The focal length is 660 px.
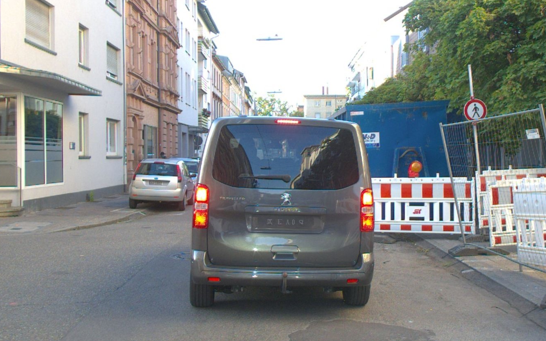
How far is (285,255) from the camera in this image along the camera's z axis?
6337 millimetres

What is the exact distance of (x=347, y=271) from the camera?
6307mm

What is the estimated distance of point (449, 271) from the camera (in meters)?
9.07

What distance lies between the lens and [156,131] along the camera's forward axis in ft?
116

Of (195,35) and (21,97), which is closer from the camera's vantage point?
(21,97)

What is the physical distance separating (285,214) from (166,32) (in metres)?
31.0

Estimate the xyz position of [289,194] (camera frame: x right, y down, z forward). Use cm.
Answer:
(16, 21, 615)

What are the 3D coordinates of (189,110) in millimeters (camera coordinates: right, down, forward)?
(-5825, -4000, 47242)

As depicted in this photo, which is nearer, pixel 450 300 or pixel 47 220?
pixel 450 300

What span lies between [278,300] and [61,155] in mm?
15801

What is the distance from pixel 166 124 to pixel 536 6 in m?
27.4

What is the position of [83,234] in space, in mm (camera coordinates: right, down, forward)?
(-3839, 1244, 13863)

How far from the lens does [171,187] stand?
64.8ft

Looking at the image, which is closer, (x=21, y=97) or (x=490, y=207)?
(x=490, y=207)

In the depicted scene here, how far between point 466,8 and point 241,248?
8.03 m

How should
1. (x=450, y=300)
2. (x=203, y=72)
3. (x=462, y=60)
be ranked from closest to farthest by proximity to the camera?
(x=450, y=300)
(x=462, y=60)
(x=203, y=72)

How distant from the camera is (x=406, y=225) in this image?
1225 centimetres

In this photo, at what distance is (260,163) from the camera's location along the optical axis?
6.34 metres

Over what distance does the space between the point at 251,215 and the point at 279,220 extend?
280 millimetres

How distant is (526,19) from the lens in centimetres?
1124

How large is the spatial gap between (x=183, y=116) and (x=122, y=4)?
16.0m

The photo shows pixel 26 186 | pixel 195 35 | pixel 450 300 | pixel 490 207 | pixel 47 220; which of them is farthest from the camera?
pixel 195 35

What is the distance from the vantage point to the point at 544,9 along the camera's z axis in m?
10.8
